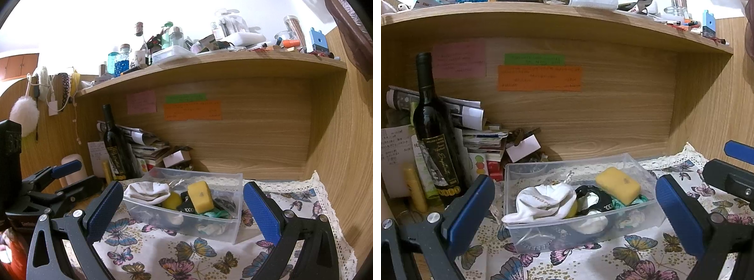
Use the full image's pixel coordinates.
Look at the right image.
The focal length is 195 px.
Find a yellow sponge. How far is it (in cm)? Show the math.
Pixel: (618, 186)
Edge pixels: (610, 195), (626, 173)
Span in pixels = sqrt((626 - 610)**2 + (195 - 173)**2) = 27 px
True span ~ 4.0 cm
Distance = focal length * true span / span in pixels = 195 * 4.0 / 27 = 28.9 cm
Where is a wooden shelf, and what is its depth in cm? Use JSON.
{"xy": [543, 21], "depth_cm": 26.9}
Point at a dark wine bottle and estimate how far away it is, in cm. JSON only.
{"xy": [434, 131], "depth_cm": 24.6}
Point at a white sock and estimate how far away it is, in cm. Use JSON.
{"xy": [541, 201], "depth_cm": 23.7}
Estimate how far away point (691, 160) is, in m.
0.488
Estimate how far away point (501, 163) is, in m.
0.389
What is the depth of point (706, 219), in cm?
6.2
